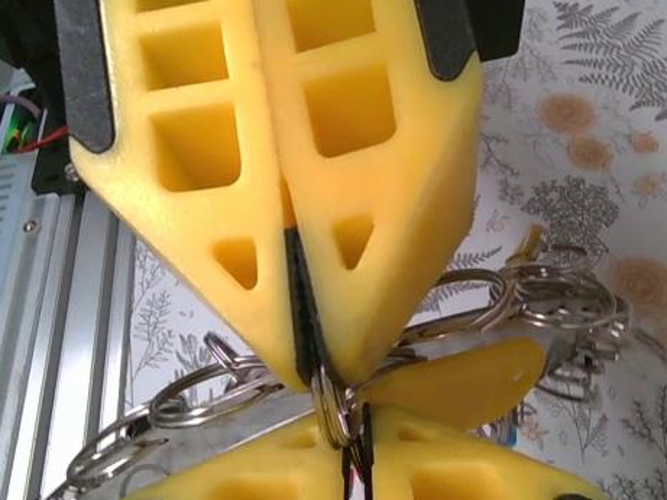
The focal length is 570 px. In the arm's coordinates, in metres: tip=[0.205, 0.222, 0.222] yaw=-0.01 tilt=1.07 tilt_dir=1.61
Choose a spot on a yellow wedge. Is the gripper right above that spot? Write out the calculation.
Yellow wedge: at (358, 309)
Spot straight below the gripper: (355, 435)
Gap right in the image ≈ 0.003 m
Gap up in the image ≈ 0.003 m
Image right, in the arm's axes = (cos(yaw), sin(yaw)) = (cos(-0.01), sin(-0.01)) = (1.000, -0.010)
Image up, in the arm's axes = (-sin(yaw), cos(yaw)) = (0.010, 1.000)
Move = gap right × image right + gap up × image up = 0.003 × (1.000, -0.010) + 0.003 × (0.010, 1.000) = (0.003, 0.003) m
Goal = tip + move = (0.205, 0.222) + (0.003, 0.003) = (0.208, 0.225) m
Length of the move = √(0.003² + 0.003²) = 0.004 m
Lined up (within 0.02 m)? 0.004 < 0.02, so yes
